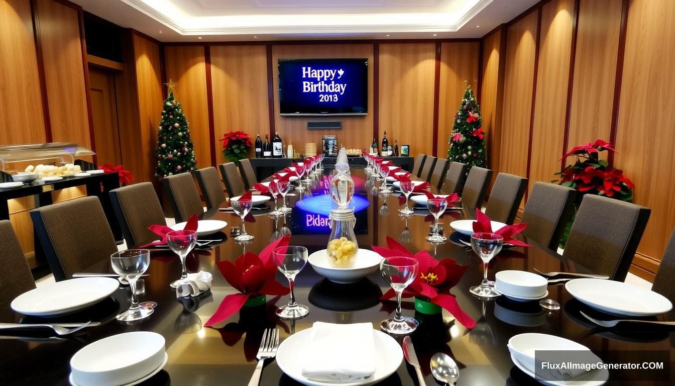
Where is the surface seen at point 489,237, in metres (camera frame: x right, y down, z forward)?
(0.39, 0.12, 1.00)

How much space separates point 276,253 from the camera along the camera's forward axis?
34.0 inches

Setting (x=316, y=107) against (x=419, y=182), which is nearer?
(x=419, y=182)

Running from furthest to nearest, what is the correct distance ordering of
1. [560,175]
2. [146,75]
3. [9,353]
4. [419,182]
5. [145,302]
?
[146,75] > [560,175] > [419,182] > [145,302] > [9,353]

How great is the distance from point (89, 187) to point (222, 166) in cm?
157

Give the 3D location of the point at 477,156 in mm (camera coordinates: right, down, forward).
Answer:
(2059, -543, 5715)

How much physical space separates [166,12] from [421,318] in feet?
19.3

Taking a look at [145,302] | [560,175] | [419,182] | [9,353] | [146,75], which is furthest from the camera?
[146,75]

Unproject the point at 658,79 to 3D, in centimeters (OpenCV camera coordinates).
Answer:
(247, -87, 299)

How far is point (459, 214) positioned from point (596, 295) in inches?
39.9

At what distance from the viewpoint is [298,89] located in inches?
250

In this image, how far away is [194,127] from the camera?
6473 millimetres

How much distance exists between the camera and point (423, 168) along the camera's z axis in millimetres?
4672

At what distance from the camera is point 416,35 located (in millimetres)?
5965

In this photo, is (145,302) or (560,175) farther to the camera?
(560,175)

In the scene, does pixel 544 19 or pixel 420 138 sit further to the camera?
pixel 420 138

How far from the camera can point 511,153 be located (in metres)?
5.40

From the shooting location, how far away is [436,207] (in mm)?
1520

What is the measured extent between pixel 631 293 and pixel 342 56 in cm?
596

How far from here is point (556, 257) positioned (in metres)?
1.29

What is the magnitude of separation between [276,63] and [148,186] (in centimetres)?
477

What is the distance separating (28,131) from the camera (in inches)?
151

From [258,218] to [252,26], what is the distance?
4.78 m
